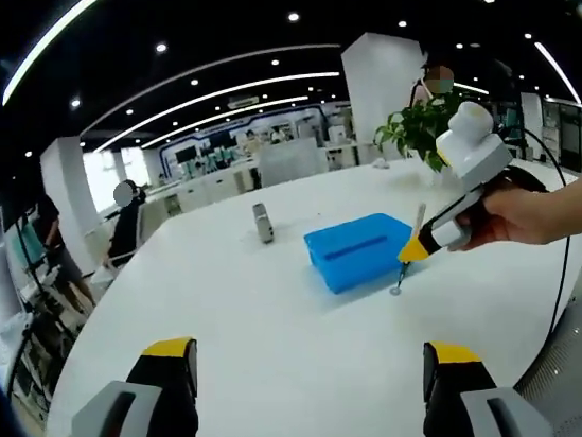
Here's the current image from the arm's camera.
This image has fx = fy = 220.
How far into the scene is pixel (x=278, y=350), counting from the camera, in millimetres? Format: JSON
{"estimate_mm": 241}

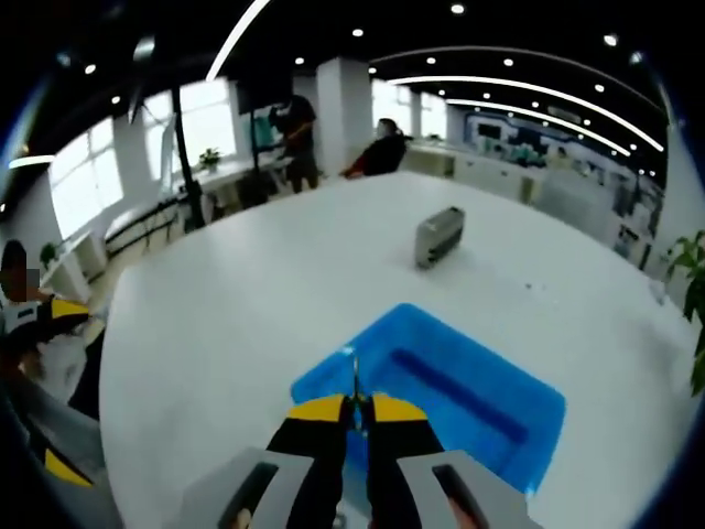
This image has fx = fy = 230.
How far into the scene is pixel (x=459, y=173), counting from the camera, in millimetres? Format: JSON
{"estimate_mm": 2151}

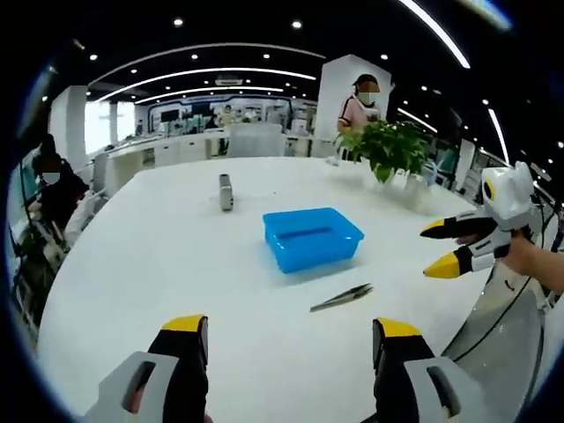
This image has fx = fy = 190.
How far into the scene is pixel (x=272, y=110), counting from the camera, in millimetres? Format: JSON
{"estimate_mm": 4506}

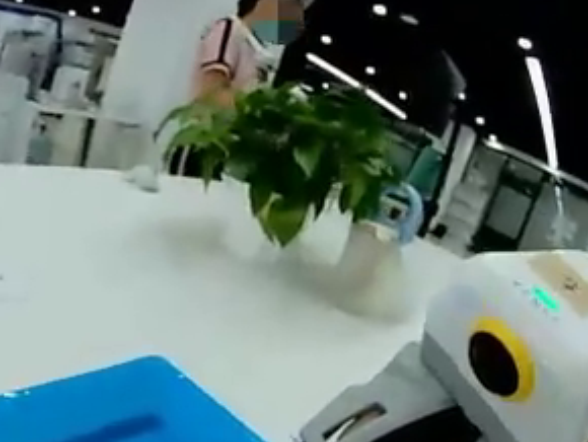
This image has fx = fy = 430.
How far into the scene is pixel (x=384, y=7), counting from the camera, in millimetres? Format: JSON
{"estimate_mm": 3815}

